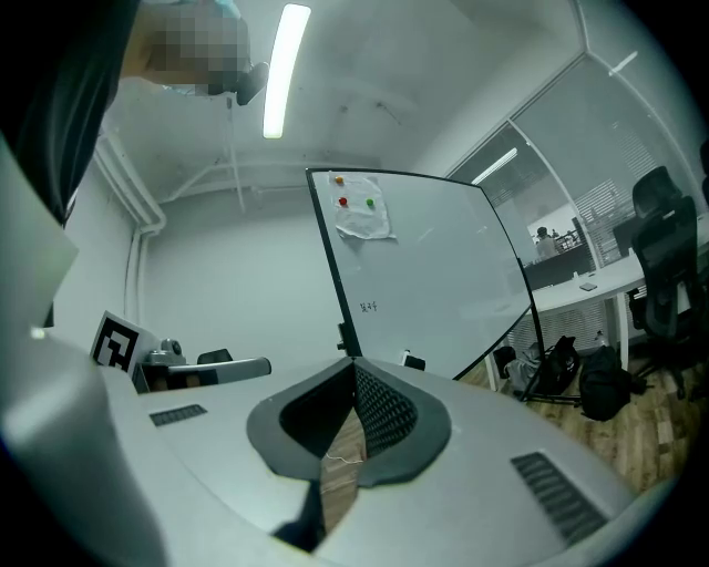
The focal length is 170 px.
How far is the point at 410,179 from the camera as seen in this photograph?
71.5 cm

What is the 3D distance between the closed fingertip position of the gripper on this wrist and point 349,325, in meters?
0.345

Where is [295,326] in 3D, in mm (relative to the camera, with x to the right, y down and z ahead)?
(-759, 578, 1989)

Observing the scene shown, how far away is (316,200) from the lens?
0.528 meters

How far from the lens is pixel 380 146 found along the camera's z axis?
2.390m

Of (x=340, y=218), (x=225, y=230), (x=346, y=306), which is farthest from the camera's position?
(x=225, y=230)

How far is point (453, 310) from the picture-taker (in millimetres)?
575

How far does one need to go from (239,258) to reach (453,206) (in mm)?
2377

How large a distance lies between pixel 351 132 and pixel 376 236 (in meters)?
2.574

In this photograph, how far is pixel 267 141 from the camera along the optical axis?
1.767 m

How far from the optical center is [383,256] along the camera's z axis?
1.774ft

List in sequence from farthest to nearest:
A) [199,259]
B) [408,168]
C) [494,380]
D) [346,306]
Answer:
[408,168]
[199,259]
[494,380]
[346,306]

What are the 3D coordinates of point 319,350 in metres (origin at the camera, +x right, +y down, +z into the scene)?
(-0.459, 0.892, 1.999)

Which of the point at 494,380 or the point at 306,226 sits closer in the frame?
the point at 494,380

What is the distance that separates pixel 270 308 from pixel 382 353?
1.885m

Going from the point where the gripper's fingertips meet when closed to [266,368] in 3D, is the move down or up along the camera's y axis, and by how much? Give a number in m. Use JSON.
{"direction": "down", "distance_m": 0.040}

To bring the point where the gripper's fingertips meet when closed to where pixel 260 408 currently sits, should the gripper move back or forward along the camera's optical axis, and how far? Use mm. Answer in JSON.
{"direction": "back", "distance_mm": 58}

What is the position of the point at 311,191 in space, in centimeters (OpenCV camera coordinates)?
(-15.4, -31.1, 53.5)

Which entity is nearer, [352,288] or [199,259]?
[352,288]

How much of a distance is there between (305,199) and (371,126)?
1565 millimetres

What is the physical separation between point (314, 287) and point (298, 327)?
0.558 meters

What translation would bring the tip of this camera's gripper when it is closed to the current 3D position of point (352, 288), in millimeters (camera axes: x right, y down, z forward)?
(-2, -29, 372)

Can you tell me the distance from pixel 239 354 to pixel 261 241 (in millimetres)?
1495

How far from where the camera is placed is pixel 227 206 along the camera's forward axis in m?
2.035

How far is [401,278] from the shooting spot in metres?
0.539

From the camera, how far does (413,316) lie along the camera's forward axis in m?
0.514
